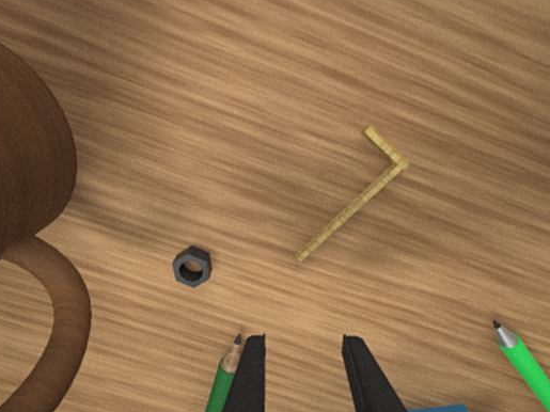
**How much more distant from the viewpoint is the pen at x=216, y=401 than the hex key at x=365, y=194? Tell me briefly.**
Approximately 3.0 cm.

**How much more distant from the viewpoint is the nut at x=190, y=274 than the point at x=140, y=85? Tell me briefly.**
Approximately 2.4 cm.

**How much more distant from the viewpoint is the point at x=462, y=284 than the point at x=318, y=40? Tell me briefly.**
Approximately 3.3 cm.

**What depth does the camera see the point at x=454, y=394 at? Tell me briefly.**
Estimated at 15.9 cm.

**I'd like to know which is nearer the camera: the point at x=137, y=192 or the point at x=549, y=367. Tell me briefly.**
The closer one is the point at x=137, y=192.

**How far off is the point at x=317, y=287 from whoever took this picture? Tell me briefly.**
Around 13.7 cm.

